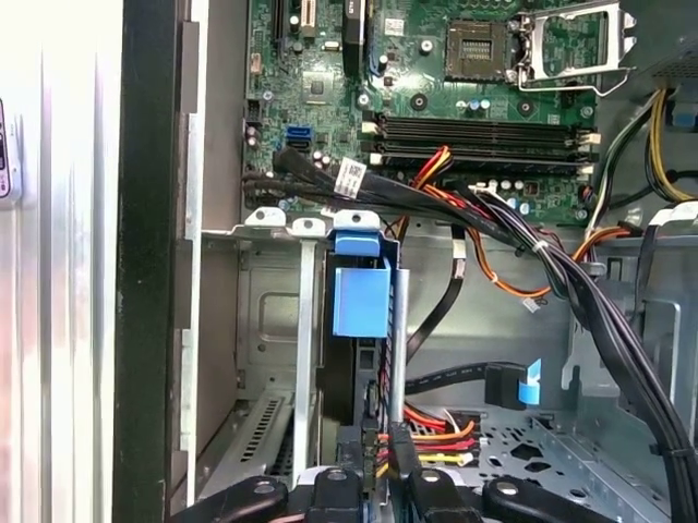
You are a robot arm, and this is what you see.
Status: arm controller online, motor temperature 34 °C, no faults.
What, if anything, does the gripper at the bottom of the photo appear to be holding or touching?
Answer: Can't tell for sure; its fingertips are near a dark part with a blue piece
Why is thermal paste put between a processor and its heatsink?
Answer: It fills tiny air gaps so heat moves from the processor to the heatsink more easily.
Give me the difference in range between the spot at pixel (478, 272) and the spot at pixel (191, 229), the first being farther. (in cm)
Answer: About 16.8 cm further away.
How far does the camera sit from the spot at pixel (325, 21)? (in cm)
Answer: Roughly 29.5 cm.
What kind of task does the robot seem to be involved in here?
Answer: Assembling or servicing a desktop computer
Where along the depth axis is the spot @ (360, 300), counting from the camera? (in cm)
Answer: Roughly 16.4 cm.
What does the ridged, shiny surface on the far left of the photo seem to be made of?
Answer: It seems to be made of metal.
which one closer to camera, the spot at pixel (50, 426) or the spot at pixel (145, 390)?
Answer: It's the spot at pixel (145, 390).
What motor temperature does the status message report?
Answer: 34 °C
